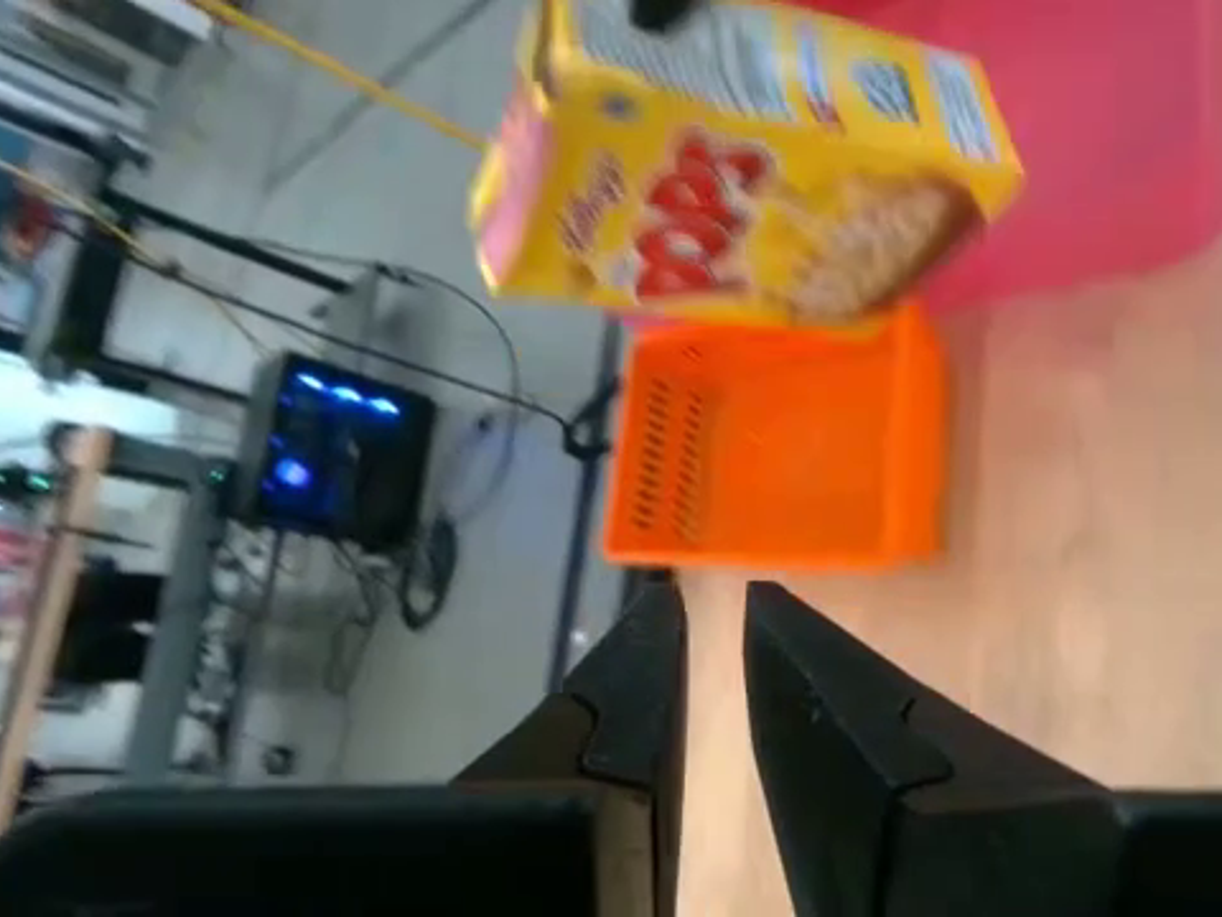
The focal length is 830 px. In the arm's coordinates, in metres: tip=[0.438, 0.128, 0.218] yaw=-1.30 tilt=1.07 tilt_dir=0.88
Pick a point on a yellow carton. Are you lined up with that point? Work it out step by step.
Yellow carton: at (744, 164)
Going straight down, the gripper lands at: (1192, 751)
Error right in the image ≈ -0.014 m
Error up in the image ≈ 0.117 m
Image right, in the arm's axes = (cos(yaw), sin(yaw)) = (cos(-1.30), sin(-1.30)) = (0.267, -0.964)
Image up, in the arm's axes = (-sin(yaw), cos(yaw)) = (0.964, 0.267)
Move = error right · image right + error up · image up = -0.014 · (0.267, -0.964) + 0.117 · (0.964, 0.267) = (0.109, 0.045) m
Goal = tip + move = (0.438, 0.128) + (0.109, 0.045) = (0.547, 0.173) m
Distance to move = √(0.109² + 0.045²) = 0.118 m
Lined up (within 0.02 m)? 0.118 ≥ 0.02, so no
